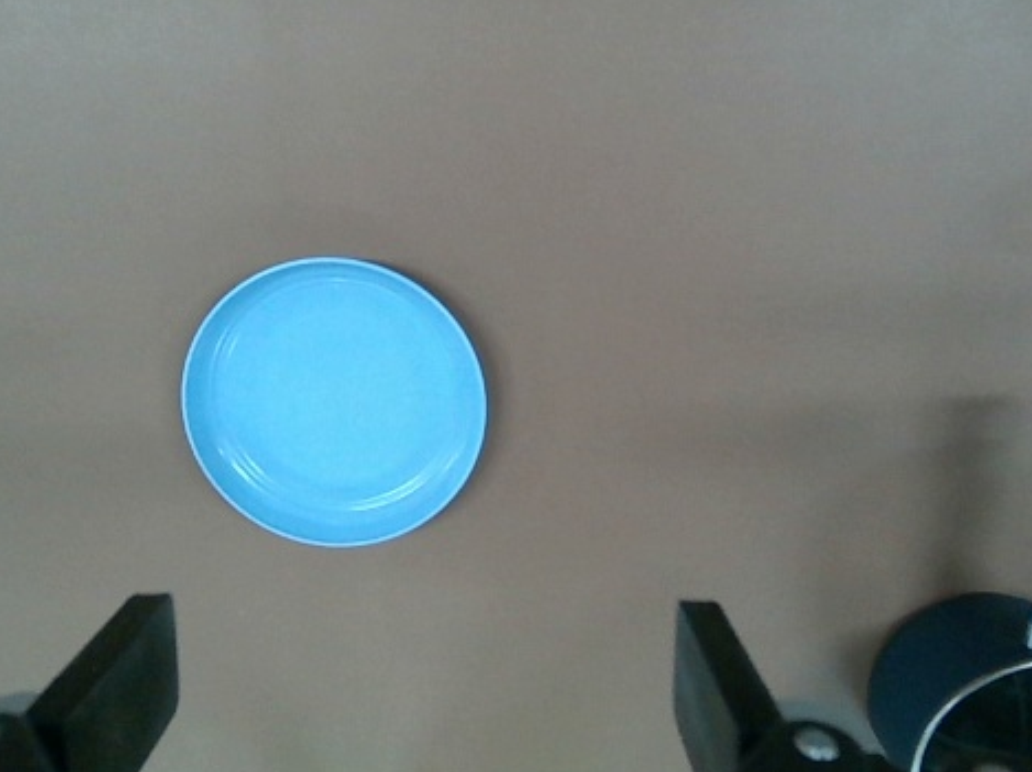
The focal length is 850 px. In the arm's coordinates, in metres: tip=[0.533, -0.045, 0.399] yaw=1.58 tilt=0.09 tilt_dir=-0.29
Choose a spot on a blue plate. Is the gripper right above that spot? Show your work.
Blue plate: pixel (335, 379)
Spot straight below the gripper: (482, 278)
Offset right in the image ≈ -0.099 m
Offset up in the image ≈ -0.066 m
Image right, in the arm's axes = (cos(yaw), sin(yaw)) = (cos(1.58), sin(1.58)) = (-0.009, 1.000)
Image up, in the arm's axes = (-sin(yaw), cos(yaw)) = (-1.000, -0.009)
Move = offset right · image right + offset up · image up = -0.099 · (-0.009, 1.000) + (-0.066) · (-1.000, -0.009) = (0.067, -0.098) m
Goal = tip + move = (0.533, -0.045) + (0.067, -0.098) = (0.600, -0.143) m
Length of the move = √(0.067² + (-0.098)²) = 0.119 m
Lined up (within 0.02 m)? 0.119 ≥ 0.02, so no
